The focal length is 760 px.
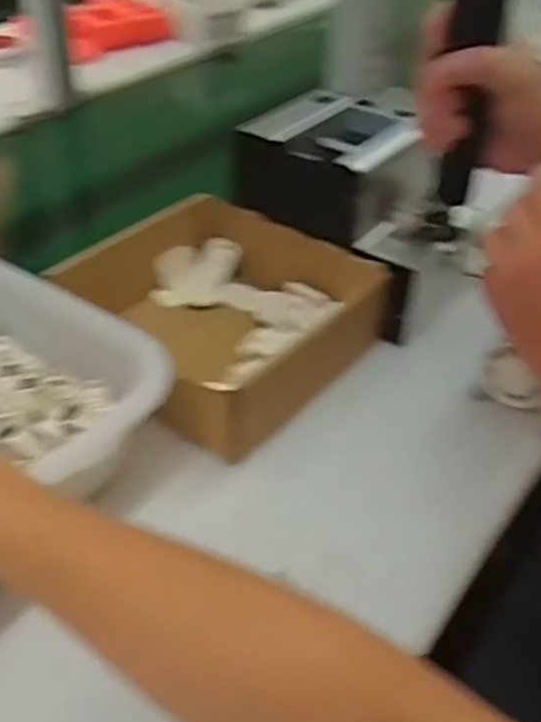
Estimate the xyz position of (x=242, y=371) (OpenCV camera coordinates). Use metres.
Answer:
(-0.021, 0.008, 0.562)

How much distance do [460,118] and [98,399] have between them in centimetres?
31.9

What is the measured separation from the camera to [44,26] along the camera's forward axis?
92.4 cm

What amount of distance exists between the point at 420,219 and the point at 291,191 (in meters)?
0.107

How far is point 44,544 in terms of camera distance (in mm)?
319

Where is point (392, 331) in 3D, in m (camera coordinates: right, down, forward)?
(0.098, -0.024, 0.611)

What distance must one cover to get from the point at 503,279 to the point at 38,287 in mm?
315

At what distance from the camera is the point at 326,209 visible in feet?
1.978

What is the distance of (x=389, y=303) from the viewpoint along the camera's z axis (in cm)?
59.8

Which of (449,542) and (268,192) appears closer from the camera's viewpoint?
(449,542)

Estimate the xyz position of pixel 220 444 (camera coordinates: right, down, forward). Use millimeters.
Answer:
(-33, 56, 514)

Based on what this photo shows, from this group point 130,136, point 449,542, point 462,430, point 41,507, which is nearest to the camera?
point 41,507

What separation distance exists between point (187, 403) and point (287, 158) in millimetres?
221

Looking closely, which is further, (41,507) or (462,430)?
(462,430)

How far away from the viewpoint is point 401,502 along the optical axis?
51.3 centimetres

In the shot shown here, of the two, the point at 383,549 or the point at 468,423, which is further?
the point at 468,423

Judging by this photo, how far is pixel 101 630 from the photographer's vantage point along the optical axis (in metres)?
0.316

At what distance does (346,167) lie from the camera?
1.870 feet

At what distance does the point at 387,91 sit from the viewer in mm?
818

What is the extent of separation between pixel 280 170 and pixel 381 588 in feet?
1.089

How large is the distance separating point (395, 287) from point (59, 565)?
0.363 meters

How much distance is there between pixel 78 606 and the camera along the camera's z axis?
0.317 meters

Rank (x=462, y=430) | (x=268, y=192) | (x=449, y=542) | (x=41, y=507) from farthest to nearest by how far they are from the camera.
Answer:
(x=268, y=192), (x=462, y=430), (x=449, y=542), (x=41, y=507)
